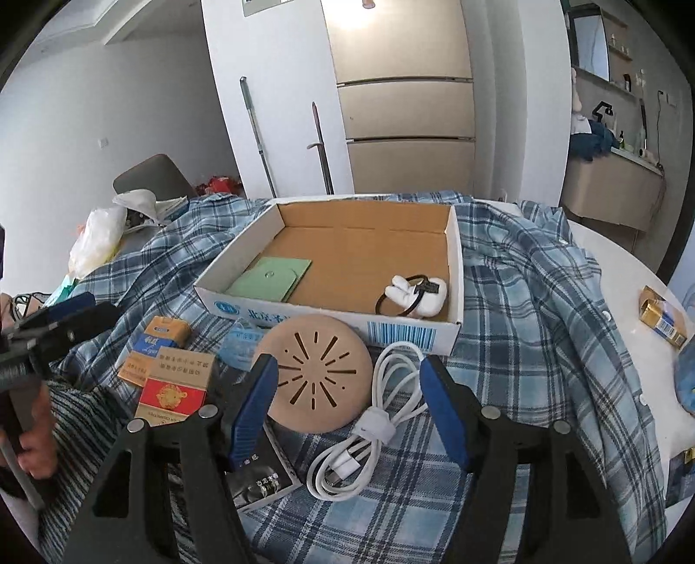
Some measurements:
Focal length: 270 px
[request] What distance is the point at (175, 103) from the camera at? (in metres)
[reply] From where the picture was taken, the point at (175, 103) is about 1.987 m away.
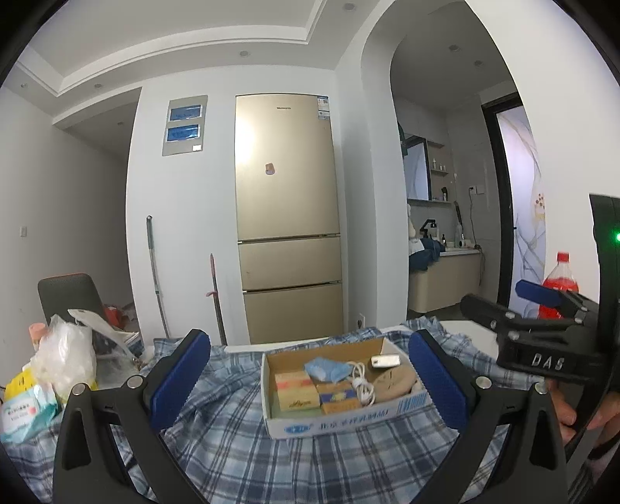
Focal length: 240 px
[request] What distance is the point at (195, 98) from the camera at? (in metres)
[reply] From where the picture was taken, the point at (195, 98) is about 1.387 m away.
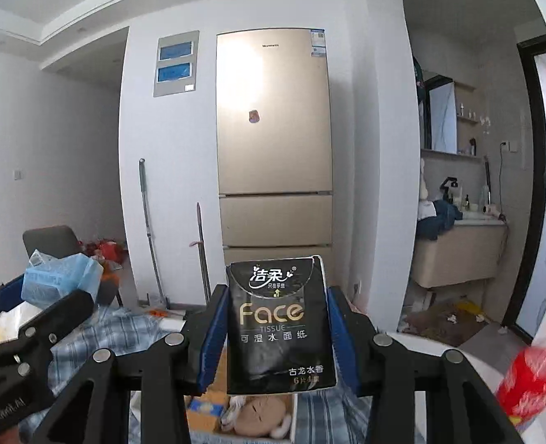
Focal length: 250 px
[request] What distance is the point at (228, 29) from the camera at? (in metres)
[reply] From where the picture was taken, the point at (228, 29) is about 1.395 m away.
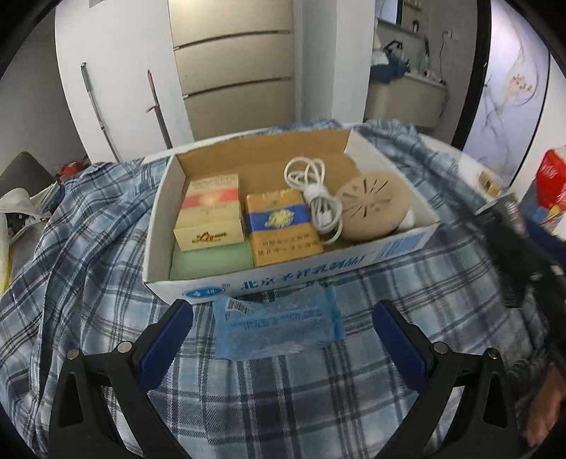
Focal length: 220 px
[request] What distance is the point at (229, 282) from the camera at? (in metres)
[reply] From where the picture was taken, the point at (229, 282) is about 0.137 m away.
